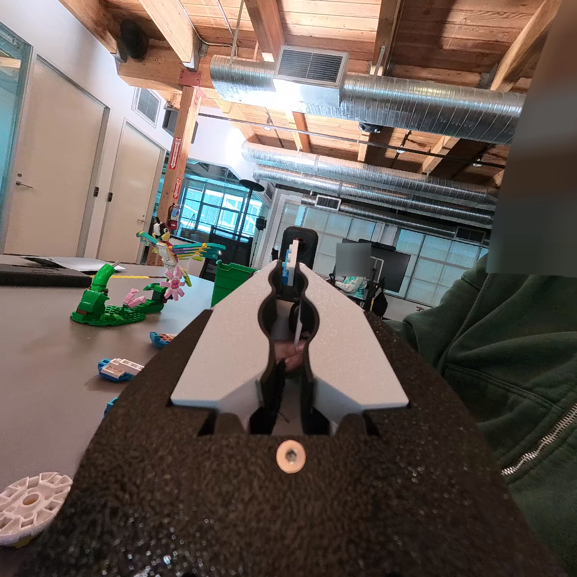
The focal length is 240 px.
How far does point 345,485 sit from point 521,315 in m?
0.337

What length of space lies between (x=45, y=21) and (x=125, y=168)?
1.732m

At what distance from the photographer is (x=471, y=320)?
1.027ft

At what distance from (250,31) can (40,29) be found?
2375 mm

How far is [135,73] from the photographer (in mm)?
3556

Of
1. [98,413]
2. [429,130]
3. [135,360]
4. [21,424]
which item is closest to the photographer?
[21,424]

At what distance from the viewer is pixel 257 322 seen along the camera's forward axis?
8.9 cm

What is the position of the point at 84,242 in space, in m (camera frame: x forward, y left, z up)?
(3.855, 3.247, 0.725)

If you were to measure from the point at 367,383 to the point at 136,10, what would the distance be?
511.7cm

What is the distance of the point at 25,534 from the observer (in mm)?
95

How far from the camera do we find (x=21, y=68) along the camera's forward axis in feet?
8.993

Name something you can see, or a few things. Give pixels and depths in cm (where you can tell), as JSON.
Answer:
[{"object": "small blue-and-white plastic brick assembly", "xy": [293, 256]}, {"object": "white round ribbed plastic disc", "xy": [29, 502], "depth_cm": 10.6}, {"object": "bright-winged bird", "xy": [170, 252], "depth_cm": 42.8}, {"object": "grey desk", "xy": [47, 359], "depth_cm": 22.3}]

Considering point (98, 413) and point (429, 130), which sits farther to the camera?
point (429, 130)

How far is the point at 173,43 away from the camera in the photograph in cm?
297.4

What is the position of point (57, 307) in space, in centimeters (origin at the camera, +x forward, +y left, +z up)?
(33.7, 32.2, -2.6)

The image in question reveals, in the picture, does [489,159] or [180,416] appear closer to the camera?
[180,416]

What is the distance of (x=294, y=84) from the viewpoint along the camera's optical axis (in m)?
2.445

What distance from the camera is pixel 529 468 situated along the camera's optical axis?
0.604 ft
